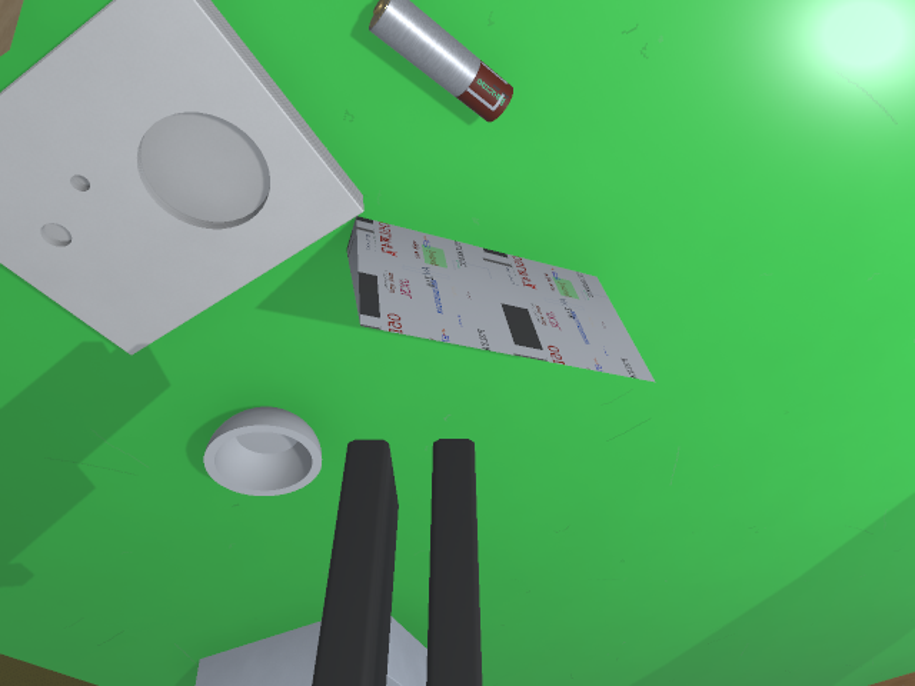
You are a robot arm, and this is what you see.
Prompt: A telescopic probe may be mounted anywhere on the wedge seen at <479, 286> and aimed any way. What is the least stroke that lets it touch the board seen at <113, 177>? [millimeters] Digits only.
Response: 6

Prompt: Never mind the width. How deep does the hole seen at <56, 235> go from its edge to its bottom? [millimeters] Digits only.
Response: 4

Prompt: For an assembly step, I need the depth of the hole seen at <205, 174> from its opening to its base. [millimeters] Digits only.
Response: 5

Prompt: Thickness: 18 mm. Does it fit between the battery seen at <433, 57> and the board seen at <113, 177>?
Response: Yes

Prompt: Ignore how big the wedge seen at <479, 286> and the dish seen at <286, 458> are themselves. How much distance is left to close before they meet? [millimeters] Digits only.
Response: 92

